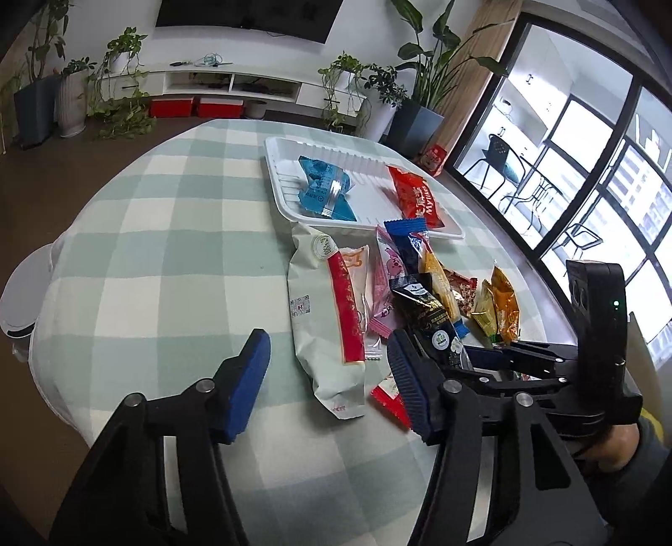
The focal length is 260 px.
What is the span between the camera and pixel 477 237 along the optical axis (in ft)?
1.45

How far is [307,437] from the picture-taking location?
14.4cm

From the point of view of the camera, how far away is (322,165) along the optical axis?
0.30 m

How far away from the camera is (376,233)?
0.872 ft

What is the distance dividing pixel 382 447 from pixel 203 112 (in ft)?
6.87

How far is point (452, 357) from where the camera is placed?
0.18 m

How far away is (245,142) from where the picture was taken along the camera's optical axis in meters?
0.38

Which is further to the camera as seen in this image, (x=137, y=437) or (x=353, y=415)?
(x=353, y=415)

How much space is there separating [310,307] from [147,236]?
171mm

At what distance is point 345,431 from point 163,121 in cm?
204.2

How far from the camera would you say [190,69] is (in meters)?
1.15

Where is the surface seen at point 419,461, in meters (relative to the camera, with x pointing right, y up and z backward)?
(0.069, -0.145, -0.147)

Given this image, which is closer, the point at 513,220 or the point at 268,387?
the point at 268,387

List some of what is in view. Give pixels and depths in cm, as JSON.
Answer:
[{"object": "long white-and-red packet", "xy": [323, 318], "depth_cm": 18.6}]

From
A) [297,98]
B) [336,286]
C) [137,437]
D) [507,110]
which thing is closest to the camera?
[137,437]

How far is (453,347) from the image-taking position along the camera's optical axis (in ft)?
0.59

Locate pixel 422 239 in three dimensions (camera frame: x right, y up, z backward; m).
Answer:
(0.097, 0.031, -0.256)

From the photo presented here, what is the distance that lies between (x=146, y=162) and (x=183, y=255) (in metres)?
0.20
